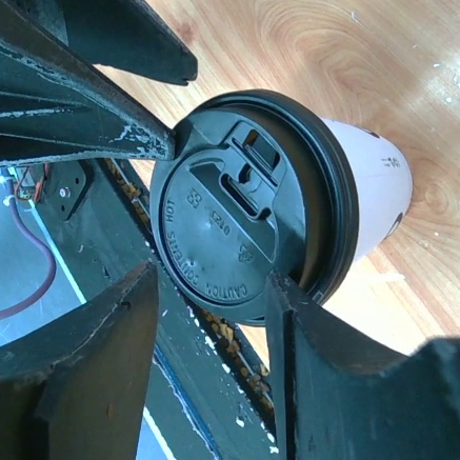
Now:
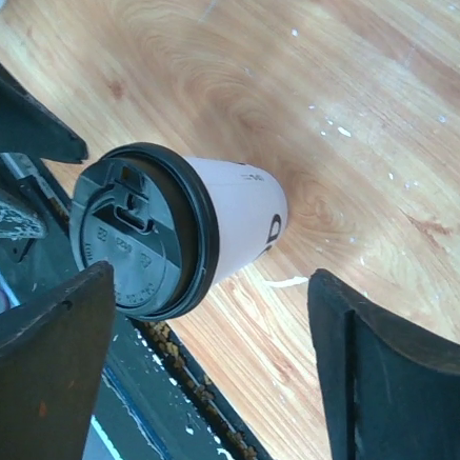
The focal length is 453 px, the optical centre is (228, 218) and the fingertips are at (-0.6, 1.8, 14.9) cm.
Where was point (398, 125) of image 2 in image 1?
out of view
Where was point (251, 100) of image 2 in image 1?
[354, 53]
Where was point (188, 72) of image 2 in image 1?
[276, 14]
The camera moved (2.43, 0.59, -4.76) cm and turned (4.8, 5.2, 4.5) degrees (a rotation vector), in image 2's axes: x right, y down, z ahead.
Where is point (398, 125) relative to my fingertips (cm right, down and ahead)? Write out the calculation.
Same point in image 1: out of view, so can't triangulate
Estimated depth ≈ 25.4 cm
Right of the camera = (x − centre x) × depth ÷ focal length = (398 − 228) × 25.4 ÷ 453 = 9.5 cm
Down from the camera = (y − centre y) × depth ÷ focal length = (125 − 218) × 25.4 ÷ 453 = -5.2 cm
Offset = (right, down, depth) − fingertips = (9.5, -5.2, 25.4) − (-0.6, 1.8, 14.9) = (10.1, -7.0, 10.5) cm
Would closing now pinch that exact spot? no
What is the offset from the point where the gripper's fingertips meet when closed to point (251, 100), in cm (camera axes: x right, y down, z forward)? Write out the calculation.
Same point in image 1: (354, 53)
Lens distortion: small
Without the rotation = (354, 53) rotated by (-4.8, -5.2, -4.5) degrees = (297, 90)
Disparity in x = 297 − 251 = 46 px
Pixels from centre = 297 − 228 = 69 px
Depth = (focal length × move right − pixels from centre × move ahead) ÷ disparity = (453 × 2.43 − 69 × (-4.76)) ÷ 46 = (1100.79 − (-328.44)) ÷ 46 = 1429.23 ÷ 46 = 31.1 cm
Right of the camera = (x − centre x) × depth ÷ focal length = (251 − 228) × 31.1 ÷ 453 = 1.6 cm
Down from the camera = (y − centre y) × depth ÷ focal length = (100 − 218) × 31.1 ÷ 453 = -8.1 cm
Offset = (right, down, depth) − fingertips = (1.6, -8.1, 31.1) − (-0.6, 1.8, 14.9) = (2.2, -9.9, 16.2) cm
Would closing now pinch that exact spot? no
